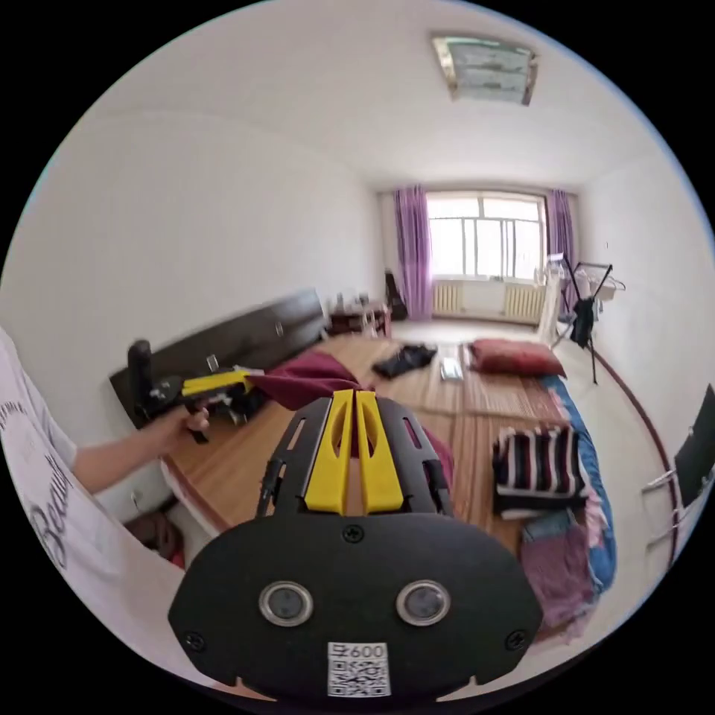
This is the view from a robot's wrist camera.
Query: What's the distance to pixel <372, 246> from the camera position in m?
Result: It's 4.10 m away.
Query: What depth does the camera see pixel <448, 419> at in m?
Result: It's about 1.13 m away.
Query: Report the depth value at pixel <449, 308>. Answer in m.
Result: Looks like 4.74 m.
